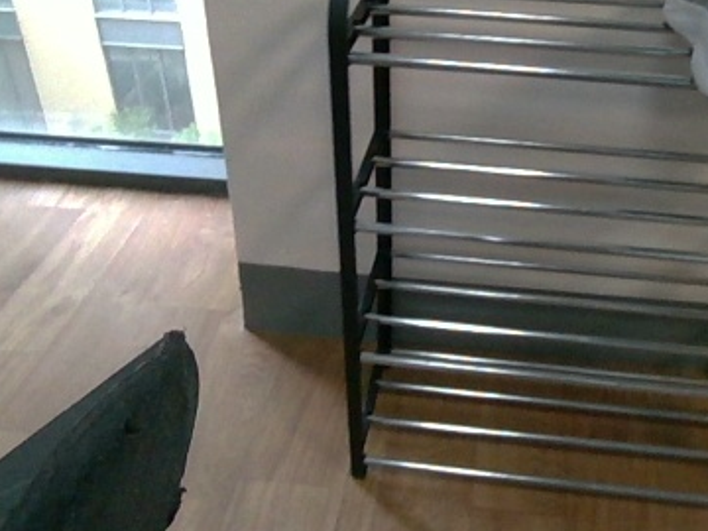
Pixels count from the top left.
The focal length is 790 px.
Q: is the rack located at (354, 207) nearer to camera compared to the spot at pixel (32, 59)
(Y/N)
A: Y
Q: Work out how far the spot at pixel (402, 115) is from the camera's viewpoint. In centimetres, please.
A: 81.4 cm
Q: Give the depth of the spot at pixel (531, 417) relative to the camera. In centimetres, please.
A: 91.5 cm
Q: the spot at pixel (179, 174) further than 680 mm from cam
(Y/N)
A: Y
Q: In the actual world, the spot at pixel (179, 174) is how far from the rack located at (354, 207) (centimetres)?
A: 75.8 cm
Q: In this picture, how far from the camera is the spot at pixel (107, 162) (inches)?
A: 55.9 in
